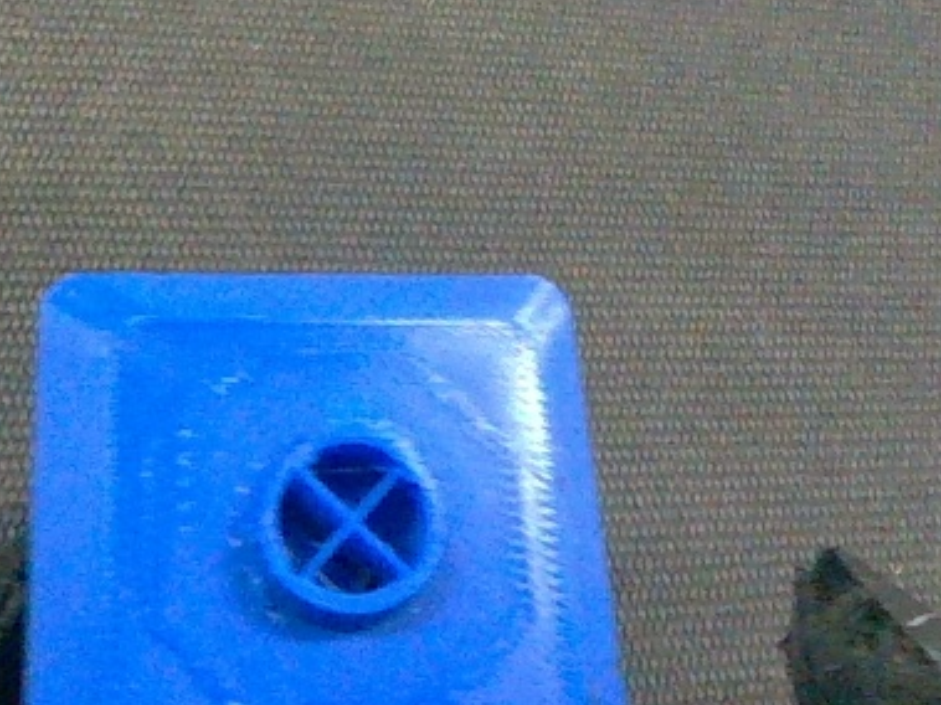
Input: Relative to the gripper, how far over to the left or right is the blue crate near column 326, row 624 (metres)? Number only. Count right as positive.
Output: -0.009
